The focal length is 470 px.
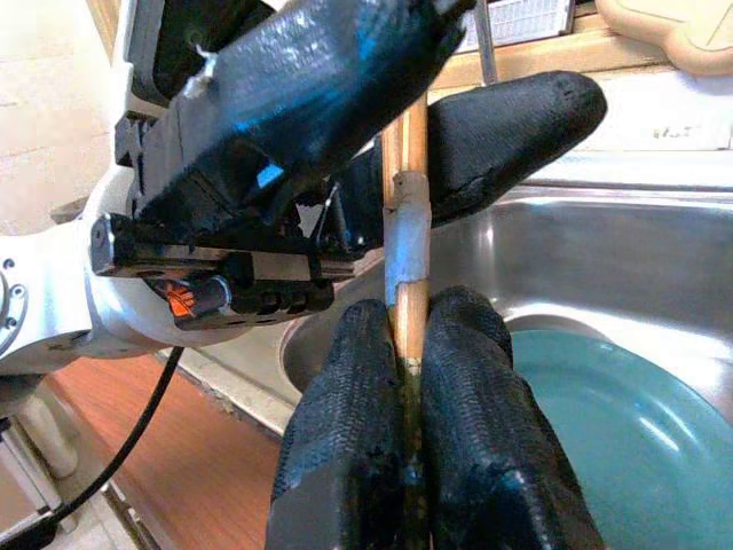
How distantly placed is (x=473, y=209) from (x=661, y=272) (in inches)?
16.75

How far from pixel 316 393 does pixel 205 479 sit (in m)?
0.23

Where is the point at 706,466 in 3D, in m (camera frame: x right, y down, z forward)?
(0.231, 0.133, 0.308)

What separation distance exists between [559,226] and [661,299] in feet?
0.40

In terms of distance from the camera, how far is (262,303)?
0.420 feet

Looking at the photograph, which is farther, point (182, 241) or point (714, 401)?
point (714, 401)

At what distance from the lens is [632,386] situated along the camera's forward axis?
0.36 m

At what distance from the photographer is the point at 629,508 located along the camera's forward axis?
29.7 cm

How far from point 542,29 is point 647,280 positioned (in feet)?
1.05

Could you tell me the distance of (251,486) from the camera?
24.4 centimetres

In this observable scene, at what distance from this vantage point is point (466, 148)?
0.10 meters

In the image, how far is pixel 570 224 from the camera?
0.49m

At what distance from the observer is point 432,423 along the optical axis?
0.224 feet

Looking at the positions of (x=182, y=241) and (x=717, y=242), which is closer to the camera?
(x=182, y=241)

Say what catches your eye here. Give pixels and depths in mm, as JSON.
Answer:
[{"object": "sticks", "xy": [407, 229], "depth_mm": 92}, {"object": "teal plate", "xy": [607, 401], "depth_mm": 365}]

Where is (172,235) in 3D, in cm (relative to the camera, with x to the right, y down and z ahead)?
(-4.5, -0.8, 10.8)

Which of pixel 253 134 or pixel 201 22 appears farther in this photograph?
pixel 201 22

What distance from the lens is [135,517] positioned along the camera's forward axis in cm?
25.2
